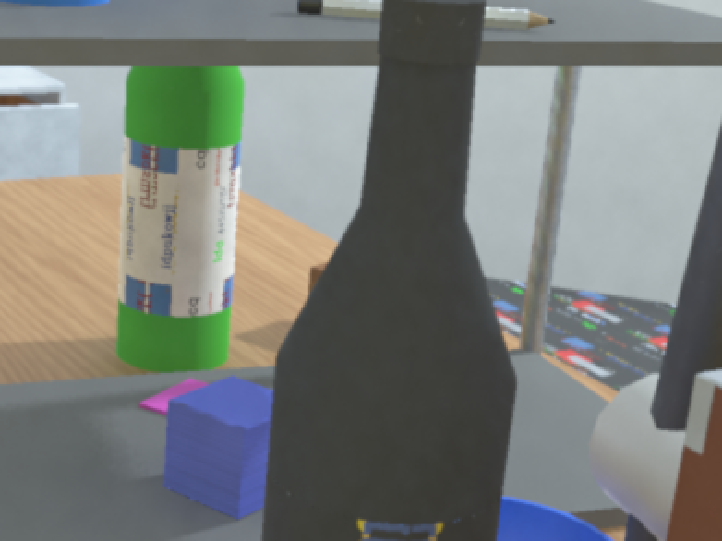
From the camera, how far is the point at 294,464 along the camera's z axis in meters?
0.44

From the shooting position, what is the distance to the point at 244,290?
112.0 centimetres

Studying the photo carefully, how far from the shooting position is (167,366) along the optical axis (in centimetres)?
93.8

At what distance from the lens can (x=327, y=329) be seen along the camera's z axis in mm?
434

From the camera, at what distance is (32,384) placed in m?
0.87

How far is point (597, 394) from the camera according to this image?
943 millimetres

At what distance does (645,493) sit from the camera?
1.766ft
